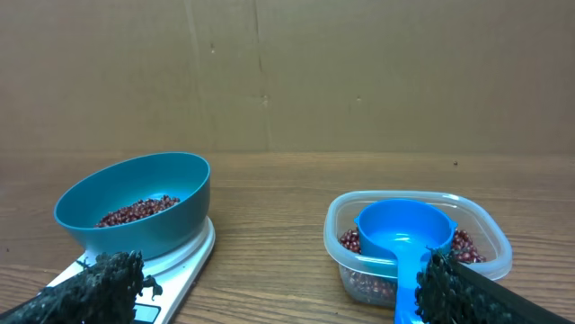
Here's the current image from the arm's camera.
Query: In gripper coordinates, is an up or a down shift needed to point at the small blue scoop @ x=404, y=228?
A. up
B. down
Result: B
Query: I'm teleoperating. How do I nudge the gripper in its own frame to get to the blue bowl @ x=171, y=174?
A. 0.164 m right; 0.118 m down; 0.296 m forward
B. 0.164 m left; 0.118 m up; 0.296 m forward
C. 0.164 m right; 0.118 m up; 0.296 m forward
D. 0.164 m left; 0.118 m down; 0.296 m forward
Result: D
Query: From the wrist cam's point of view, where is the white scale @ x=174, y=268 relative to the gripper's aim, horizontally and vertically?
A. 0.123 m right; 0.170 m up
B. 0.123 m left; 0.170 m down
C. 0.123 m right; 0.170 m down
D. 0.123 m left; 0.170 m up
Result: B
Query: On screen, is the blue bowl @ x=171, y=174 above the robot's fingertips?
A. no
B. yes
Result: B
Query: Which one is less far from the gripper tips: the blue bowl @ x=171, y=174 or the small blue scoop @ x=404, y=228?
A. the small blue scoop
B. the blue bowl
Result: A
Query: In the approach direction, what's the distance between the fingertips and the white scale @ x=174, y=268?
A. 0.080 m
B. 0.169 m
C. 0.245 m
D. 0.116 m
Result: B
